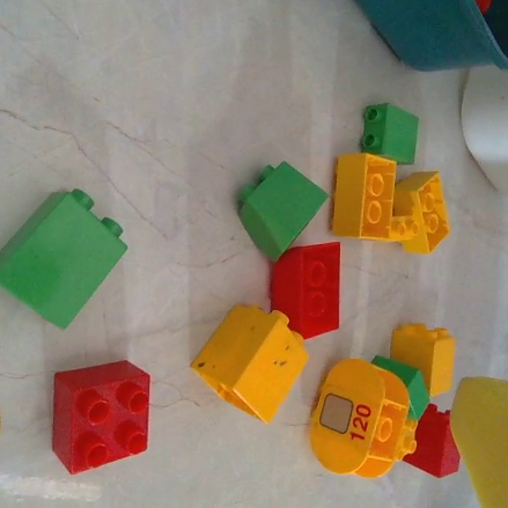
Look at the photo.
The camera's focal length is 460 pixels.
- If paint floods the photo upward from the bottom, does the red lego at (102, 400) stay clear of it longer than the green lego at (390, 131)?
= no
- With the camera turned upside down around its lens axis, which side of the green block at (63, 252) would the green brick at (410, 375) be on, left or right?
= left
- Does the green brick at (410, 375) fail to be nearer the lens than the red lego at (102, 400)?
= yes
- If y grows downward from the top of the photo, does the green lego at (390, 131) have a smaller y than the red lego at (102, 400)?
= yes
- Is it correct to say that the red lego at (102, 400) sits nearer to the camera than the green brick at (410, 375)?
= yes
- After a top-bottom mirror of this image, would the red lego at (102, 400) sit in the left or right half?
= left
